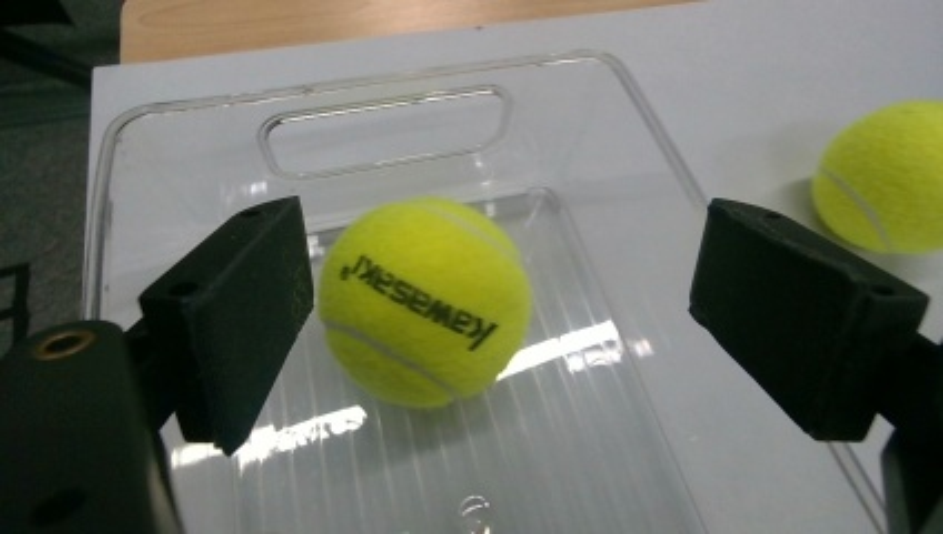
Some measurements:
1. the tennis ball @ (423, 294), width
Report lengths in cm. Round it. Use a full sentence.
Edge to edge, the tennis ball @ (423, 294) spans 6 cm.
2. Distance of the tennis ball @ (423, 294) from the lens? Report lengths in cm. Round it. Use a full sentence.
The distance between the lens and the tennis ball @ (423, 294) is 13 cm.
